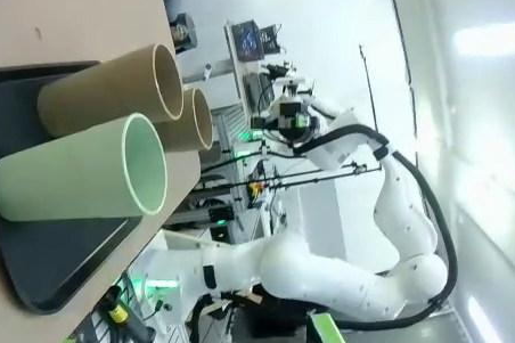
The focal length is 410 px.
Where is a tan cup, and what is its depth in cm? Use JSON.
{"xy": [139, 81], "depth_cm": 40.6}
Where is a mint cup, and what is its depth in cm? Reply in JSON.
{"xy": [104, 170], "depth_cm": 31.6}
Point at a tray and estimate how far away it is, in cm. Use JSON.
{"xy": [46, 258], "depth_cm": 42.8}
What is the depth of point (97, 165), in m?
0.32
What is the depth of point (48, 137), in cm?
47.0
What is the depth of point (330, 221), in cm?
252.5
